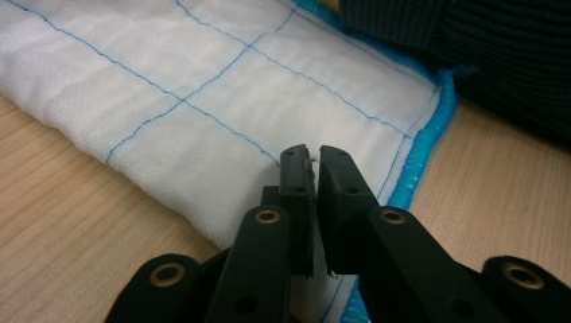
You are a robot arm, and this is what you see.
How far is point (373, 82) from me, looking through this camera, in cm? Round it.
~16 cm
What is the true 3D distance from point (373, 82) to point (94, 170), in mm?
~139 mm
